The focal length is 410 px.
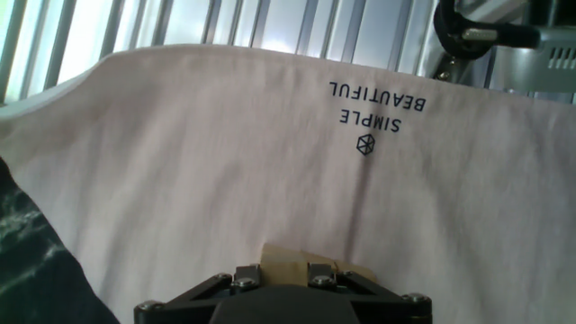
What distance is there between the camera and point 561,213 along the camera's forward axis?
0.349 metres

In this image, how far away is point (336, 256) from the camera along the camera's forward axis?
345 mm

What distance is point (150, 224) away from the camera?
34.2cm

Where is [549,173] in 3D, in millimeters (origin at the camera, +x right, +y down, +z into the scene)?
(221, 13, 348)

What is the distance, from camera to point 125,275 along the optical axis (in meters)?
0.341

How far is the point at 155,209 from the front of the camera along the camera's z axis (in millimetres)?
342

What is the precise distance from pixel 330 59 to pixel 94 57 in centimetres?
19.9

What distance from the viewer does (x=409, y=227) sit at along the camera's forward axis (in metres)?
0.346

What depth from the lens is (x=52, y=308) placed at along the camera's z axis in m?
0.340

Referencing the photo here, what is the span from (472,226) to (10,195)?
38.9cm

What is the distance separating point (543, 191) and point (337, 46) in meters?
0.214

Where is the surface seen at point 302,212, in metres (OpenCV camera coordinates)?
(0.010, 0.046, 0.345)

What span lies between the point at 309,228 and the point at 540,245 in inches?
7.81

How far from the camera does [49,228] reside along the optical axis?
1.117ft

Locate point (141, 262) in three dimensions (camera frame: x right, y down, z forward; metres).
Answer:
(-0.125, 0.087, 0.342)

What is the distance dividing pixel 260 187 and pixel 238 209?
2.6cm

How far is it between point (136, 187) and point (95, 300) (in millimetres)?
99

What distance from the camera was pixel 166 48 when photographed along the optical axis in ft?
1.057
